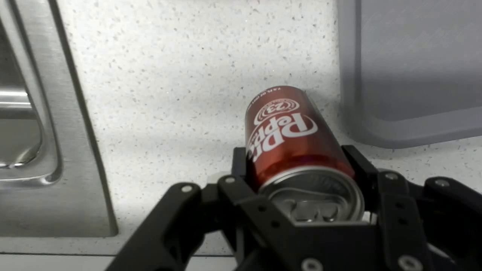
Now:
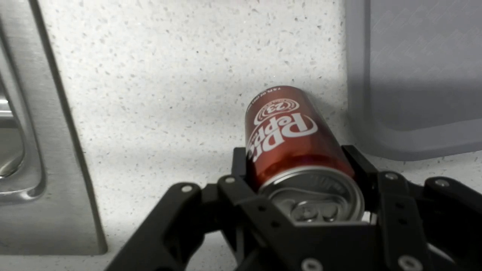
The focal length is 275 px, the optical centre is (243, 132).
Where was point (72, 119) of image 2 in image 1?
[87, 110]
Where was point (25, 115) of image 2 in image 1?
[44, 106]
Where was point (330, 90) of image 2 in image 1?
[324, 84]
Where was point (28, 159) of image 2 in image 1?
[45, 148]
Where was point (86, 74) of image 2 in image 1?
[100, 69]
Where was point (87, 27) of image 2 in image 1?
[102, 26]
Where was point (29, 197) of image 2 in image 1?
[46, 182]
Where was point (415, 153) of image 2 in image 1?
[402, 142]
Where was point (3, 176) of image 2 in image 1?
[23, 163]
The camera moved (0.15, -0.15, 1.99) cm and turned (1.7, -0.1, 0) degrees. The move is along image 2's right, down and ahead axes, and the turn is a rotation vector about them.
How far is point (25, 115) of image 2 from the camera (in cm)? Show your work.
In image 1: (44, 106)
Lens distortion: small
Corrected for the turn = (44, 106) rotated by (-1.7, 0.1, 0) degrees = (45, 114)
Disparity in x = 45 - 25 = 20 px
Pixels from centre = 45 - 243 = -198 px
Depth = (focal length * move right - pixels from centre * move ahead) / disparity = (275 * 0.15 - (-198) * 1.99) / 20 = (41.25 - (-394.02)) / 20 = 435.27 / 20 = 21.8 cm
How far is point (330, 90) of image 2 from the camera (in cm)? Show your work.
In image 1: (324, 84)
Lens distortion: small
Corrected for the turn = (324, 84) rotated by (-1.7, 0.1, 0) degrees = (324, 92)
Disparity in x = 324 - 330 = -6 px, too small to triangulate
Depth by eye: about 21.7 cm
